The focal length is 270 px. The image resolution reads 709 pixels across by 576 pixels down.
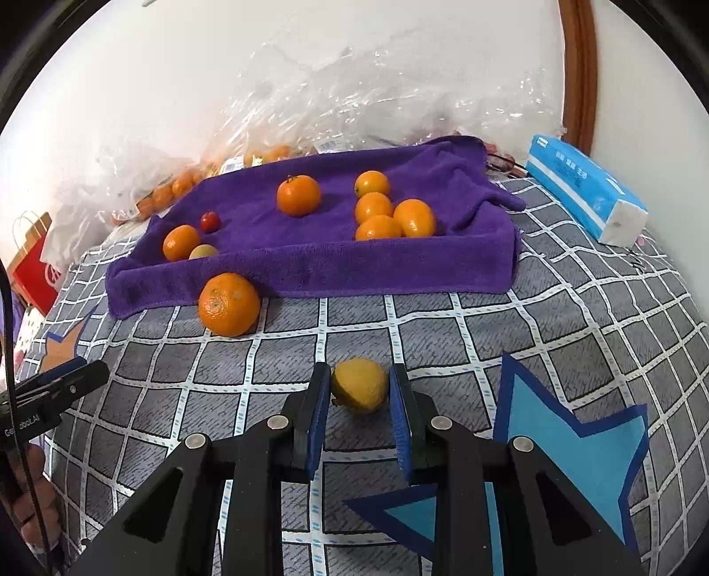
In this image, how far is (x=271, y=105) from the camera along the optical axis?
1.081ft

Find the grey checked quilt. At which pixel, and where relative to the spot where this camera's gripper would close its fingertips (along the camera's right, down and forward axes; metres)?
(576, 319), offset (0.136, -0.025, 0.003)

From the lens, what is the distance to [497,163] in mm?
306

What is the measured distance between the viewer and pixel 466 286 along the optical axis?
6.50 inches

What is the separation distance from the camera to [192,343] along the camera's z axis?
0.163 metres

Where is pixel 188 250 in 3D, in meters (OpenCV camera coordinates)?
(-0.162, -0.049, 0.220)

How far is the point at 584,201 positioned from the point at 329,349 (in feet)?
0.921

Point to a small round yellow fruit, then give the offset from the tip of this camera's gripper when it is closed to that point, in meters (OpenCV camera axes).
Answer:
(360,384), offset (-0.001, -0.003, -0.020)

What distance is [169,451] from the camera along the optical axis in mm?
106

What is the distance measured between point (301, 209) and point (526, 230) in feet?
0.701

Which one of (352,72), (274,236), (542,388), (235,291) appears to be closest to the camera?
(542,388)

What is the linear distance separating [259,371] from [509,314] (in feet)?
0.505

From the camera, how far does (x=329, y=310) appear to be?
6.85 inches

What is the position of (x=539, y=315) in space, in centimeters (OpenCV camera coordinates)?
(11.3, 0.9, 14.5)

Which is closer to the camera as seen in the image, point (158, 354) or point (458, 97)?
point (158, 354)

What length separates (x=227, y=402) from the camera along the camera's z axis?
13.2 cm

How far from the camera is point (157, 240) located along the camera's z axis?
0.227 metres

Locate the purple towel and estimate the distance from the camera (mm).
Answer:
[309,262], 164 mm

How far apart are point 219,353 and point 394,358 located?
0.359ft

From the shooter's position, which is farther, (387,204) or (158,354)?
(387,204)
